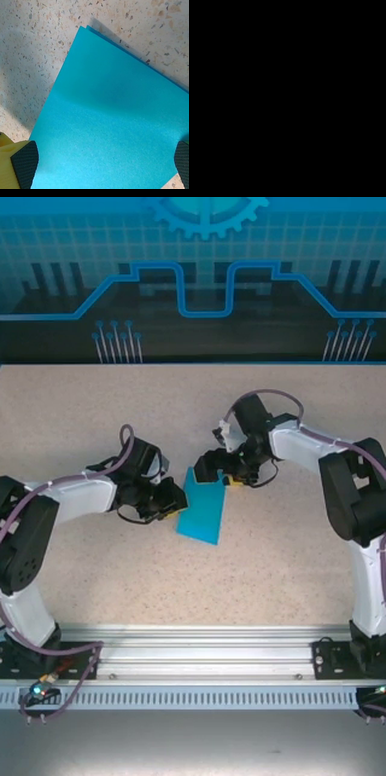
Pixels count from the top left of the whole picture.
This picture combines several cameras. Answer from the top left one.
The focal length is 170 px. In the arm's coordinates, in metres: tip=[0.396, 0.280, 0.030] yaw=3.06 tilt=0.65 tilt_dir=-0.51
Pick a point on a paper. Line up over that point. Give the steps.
Paper: pixel (131, 131)
Where the gripper would land: (124, 135)
Offset right in the image ≈ 0.005 m
Offset up in the image ≈ 0.004 m
Image right, in the arm's axes = (cos(yaw), sin(yaw)) = (cos(3.06), sin(3.06)) = (-0.997, 0.082)
Image up, in the arm's axes = (-sin(yaw), cos(yaw)) = (-0.082, -0.997)
Move = offset right × image right + offset up × image up = 0.005 × (-0.997, 0.082) + 0.004 × (-0.082, -0.997) = (-0.005, -0.004) m
New position = tip + move = (0.396, 0.280) + (-0.005, -0.004) = (0.391, 0.276) m
Length of the move = √((-0.005)² + (-0.004)²) = 0.006 m
Already lined up (within 0.02 m)? 0.006 < 0.02, so yes
